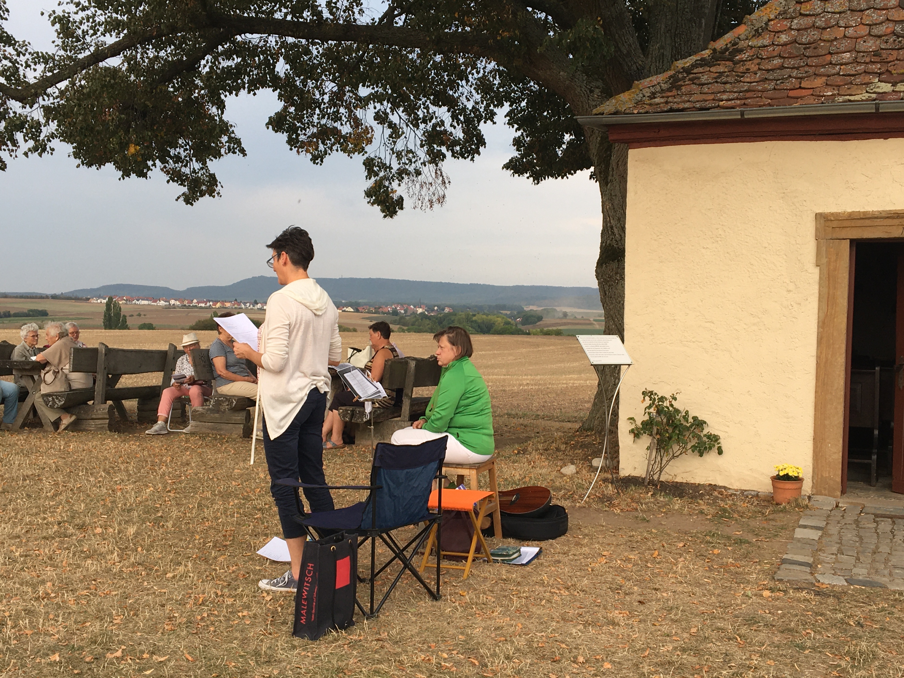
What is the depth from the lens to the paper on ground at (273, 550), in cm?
585.9
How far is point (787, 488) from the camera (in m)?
7.504
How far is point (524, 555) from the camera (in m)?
5.922
